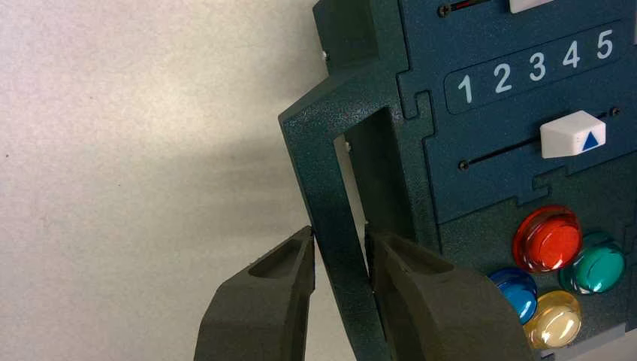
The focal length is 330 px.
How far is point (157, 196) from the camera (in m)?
0.190
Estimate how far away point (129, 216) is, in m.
0.191
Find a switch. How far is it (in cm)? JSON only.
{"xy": [574, 134], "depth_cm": 11.5}
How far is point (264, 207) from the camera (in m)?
0.205
